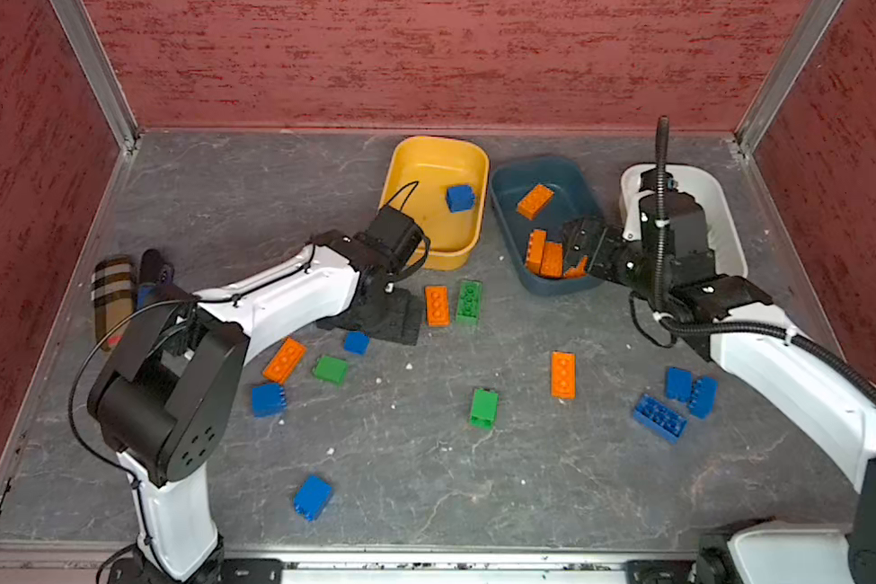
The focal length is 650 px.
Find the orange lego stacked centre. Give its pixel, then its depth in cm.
(537, 237), 104.8 cm
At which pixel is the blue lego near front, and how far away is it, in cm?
(313, 493), 83.3 cm
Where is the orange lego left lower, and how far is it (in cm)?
(286, 360), 93.9 cm
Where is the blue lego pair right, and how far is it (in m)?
(699, 393), 0.897 m
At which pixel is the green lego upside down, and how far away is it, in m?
(471, 292), 1.003 m
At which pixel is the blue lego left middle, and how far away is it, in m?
(268, 399), 0.889 m
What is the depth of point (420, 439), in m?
0.876
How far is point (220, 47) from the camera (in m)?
1.123
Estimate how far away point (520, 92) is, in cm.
119.4
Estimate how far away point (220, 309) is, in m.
0.523
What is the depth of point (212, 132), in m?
1.241
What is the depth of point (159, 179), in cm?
117.1
